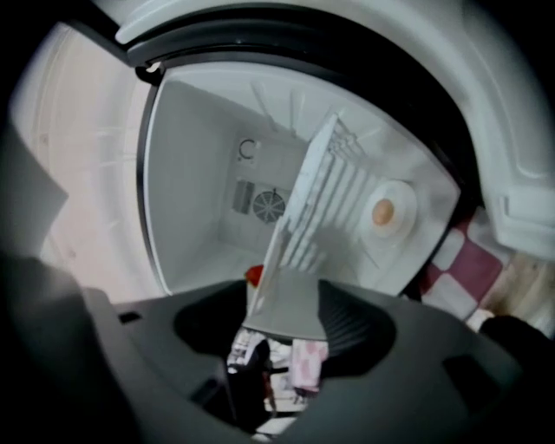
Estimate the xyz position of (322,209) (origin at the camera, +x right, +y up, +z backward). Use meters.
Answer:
(0.107, 0.025, -0.328)

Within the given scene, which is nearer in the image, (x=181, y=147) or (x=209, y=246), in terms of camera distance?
(x=181, y=147)

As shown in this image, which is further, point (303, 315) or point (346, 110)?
point (303, 315)

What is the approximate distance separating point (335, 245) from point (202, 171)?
0.377 metres

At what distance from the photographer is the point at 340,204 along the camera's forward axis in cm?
31.7

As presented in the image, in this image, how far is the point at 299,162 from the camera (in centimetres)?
28.8

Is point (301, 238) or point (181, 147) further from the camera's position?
point (301, 238)

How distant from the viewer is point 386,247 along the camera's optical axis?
210 millimetres

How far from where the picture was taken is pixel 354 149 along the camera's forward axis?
0.602 ft

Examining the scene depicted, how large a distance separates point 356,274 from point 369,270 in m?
0.041

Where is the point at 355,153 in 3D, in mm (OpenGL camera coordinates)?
(133, 116, -202)

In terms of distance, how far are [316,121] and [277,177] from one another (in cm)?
17.3

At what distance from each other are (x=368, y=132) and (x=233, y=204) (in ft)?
1.053

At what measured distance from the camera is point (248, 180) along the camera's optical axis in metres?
0.312

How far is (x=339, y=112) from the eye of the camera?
0.335ft

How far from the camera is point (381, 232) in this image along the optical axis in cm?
22.9

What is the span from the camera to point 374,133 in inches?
4.38
